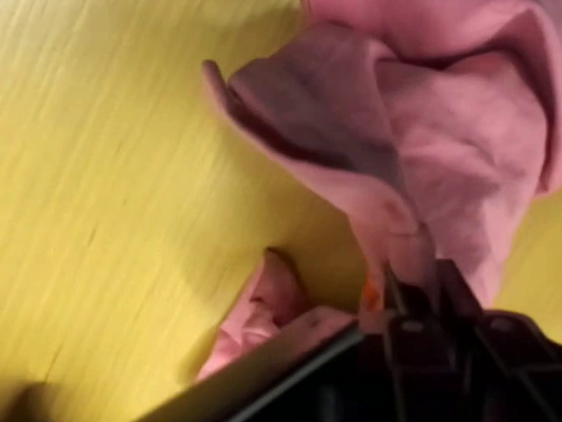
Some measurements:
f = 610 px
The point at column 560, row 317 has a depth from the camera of 0.329 m.
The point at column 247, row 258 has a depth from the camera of 0.282 m.
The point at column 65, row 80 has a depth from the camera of 0.248 m.
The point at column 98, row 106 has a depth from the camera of 0.252 m.
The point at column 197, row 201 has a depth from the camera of 0.270 m.
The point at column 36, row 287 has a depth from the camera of 0.270 m.
